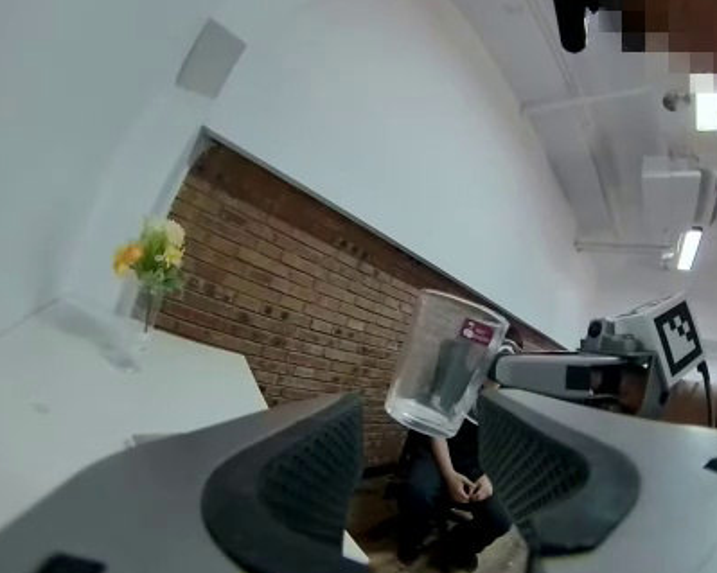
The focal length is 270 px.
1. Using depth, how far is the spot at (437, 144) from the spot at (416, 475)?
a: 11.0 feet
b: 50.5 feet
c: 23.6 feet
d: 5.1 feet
d
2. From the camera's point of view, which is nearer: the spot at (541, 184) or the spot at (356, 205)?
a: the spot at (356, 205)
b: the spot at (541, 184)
a
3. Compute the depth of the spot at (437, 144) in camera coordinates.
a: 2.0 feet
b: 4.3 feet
b
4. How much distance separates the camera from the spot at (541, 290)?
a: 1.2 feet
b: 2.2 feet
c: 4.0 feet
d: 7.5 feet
d
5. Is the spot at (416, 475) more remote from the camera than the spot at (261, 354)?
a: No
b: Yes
a
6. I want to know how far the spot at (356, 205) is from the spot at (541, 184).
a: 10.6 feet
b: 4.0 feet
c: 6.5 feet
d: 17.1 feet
c
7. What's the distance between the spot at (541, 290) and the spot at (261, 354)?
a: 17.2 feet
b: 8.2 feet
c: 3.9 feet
b
